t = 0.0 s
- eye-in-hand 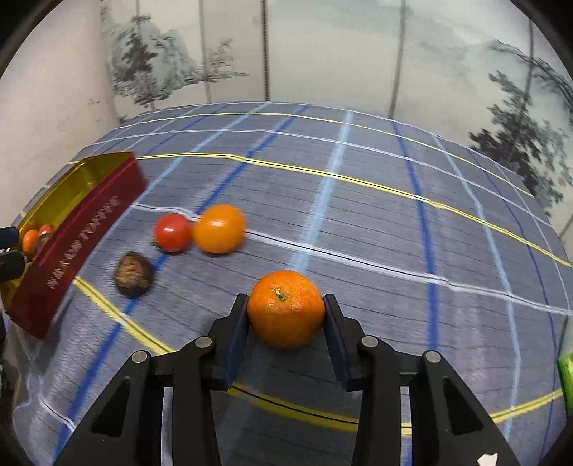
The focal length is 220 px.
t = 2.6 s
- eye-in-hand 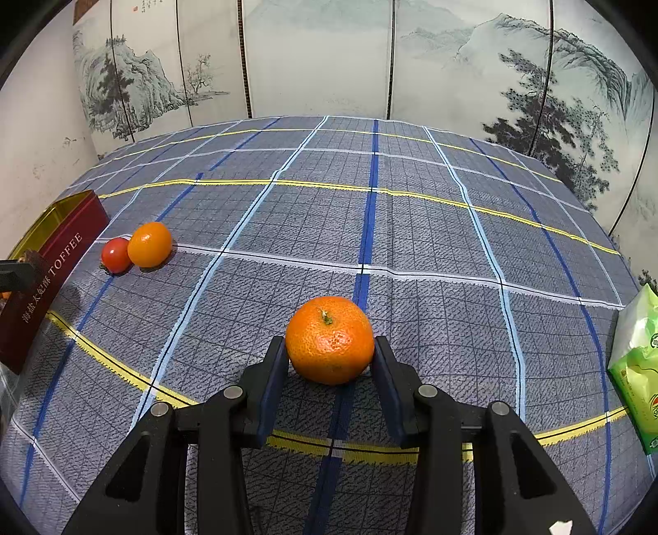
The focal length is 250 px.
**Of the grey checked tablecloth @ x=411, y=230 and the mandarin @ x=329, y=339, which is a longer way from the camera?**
Looks like the grey checked tablecloth.

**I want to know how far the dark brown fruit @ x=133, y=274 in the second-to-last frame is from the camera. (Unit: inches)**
I'd say 4.9 inches.

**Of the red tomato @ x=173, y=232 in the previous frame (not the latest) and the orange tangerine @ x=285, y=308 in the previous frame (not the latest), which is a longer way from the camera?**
The red tomato is farther.

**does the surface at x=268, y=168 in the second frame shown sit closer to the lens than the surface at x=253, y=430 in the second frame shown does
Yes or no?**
No.

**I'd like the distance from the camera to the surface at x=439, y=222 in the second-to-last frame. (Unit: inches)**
Approximately 7.2 inches.

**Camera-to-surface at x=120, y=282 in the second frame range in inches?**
Looks like 6.2 inches.

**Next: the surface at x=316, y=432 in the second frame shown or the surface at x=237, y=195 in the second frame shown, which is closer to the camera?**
The surface at x=316, y=432 in the second frame shown is the nearer one.

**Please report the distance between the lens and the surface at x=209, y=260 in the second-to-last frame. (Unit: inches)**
That's 6.1 inches.

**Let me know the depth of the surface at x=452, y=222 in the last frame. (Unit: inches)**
It's about 7.8 inches away.

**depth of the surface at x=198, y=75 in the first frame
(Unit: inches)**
34.9 inches from the camera.

